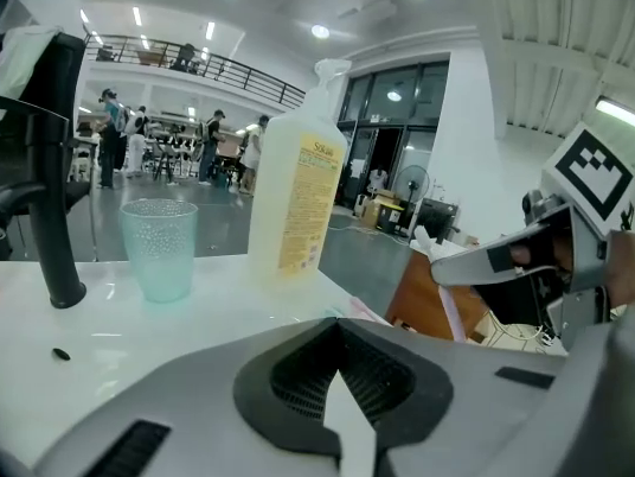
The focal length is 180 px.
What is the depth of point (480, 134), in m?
2.578
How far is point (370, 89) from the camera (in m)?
4.580
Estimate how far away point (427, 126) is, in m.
3.566
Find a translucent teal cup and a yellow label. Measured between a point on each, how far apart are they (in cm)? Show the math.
Translucent teal cup: pixel (170, 217), depth ~ 12.3 cm
Yellow label: pixel (320, 158), depth ~ 20.3 cm
Gap across the image ~ 14.7 cm
Depth gap = 20.3 - 12.3 = 8.0 cm
Total distance = sqrt(gap across the image**2 + depth gap**2) = sqrt(14.7**2 + 8.0**2) = 16.7 cm
